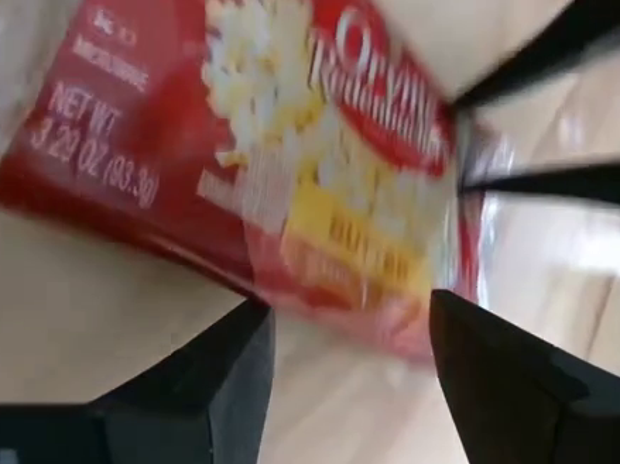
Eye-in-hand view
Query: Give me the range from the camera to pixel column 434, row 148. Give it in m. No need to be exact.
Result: Approximately 0.17 m.
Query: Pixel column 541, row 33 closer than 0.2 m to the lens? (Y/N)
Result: Y
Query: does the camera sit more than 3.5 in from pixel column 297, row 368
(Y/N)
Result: Y
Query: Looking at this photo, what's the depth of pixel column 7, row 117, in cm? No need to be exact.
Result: Around 8 cm.
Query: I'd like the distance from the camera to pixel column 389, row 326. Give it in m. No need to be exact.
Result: 0.15 m.
